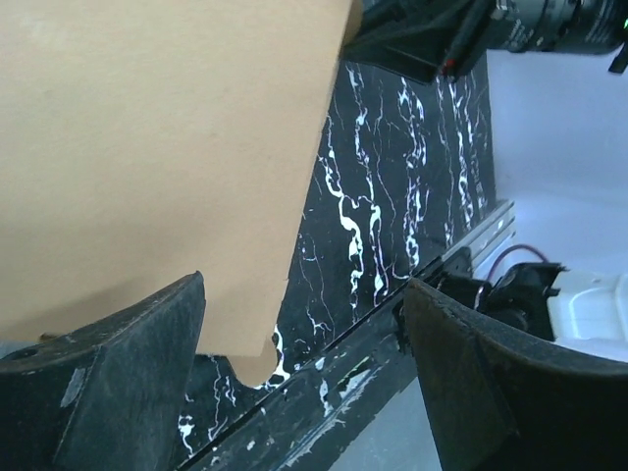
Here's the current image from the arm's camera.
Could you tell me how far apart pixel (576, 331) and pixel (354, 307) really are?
About 224 mm.
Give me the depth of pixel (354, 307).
About 400 mm.
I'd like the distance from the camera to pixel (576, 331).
About 383 mm.
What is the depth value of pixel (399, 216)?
About 446 mm.
